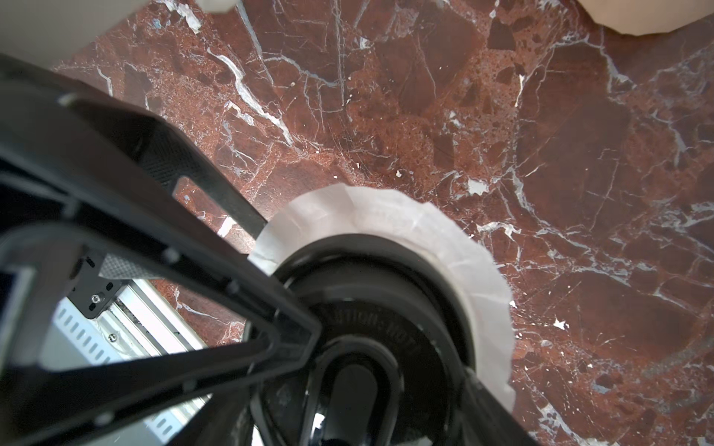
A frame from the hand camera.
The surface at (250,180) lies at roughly 27.1 cm from the camera.
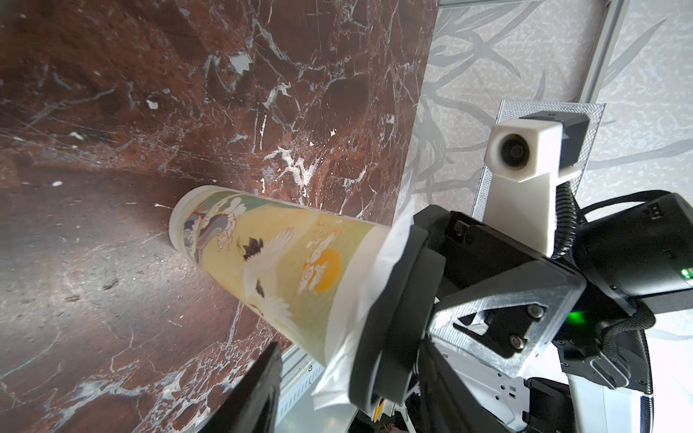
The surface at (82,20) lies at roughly 12.3 cm from the camera.
